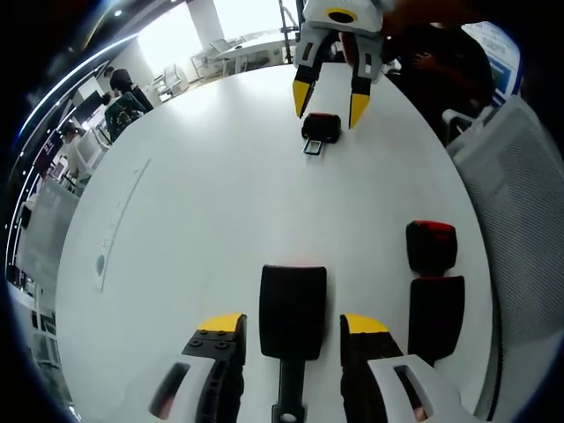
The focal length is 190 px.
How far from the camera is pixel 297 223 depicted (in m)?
0.184

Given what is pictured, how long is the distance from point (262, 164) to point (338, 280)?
0.542 ft

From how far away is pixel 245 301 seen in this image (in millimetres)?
156

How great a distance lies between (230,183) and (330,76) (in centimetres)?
39.7

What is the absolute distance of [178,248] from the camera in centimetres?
19.0

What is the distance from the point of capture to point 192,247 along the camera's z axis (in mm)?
187

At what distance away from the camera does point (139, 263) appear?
0.615 feet

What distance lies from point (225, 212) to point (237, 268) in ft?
0.220

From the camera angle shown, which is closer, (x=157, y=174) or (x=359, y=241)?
(x=359, y=241)

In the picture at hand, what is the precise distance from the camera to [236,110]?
31.3 cm

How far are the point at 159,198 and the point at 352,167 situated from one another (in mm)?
280

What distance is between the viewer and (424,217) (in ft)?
0.548

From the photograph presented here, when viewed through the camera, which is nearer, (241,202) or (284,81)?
(241,202)

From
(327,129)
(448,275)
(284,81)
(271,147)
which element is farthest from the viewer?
(284,81)

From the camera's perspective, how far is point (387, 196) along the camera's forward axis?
0.605 feet

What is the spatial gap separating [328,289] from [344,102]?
0.316 metres

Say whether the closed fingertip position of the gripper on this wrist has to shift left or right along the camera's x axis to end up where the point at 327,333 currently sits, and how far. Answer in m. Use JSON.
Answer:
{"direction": "right", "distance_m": 0.026}

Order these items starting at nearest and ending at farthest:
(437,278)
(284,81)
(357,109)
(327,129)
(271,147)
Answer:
(437,278)
(357,109)
(327,129)
(271,147)
(284,81)

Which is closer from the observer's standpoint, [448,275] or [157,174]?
[448,275]

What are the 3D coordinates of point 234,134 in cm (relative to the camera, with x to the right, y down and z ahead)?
(-9.3, -14.8, 27.0)

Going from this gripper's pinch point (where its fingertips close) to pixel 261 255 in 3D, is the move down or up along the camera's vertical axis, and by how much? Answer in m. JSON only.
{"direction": "up", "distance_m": 0.030}

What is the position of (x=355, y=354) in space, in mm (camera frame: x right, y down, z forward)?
(27, 55, 61)

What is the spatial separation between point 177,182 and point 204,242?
12.6 centimetres

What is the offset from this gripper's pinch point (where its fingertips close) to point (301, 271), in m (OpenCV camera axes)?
(0.004, -0.024, 0.018)

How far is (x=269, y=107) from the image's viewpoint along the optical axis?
29.8cm

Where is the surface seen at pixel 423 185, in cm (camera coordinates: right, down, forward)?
(16.2, -4.8, 18.4)

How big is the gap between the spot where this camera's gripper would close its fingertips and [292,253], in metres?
0.064
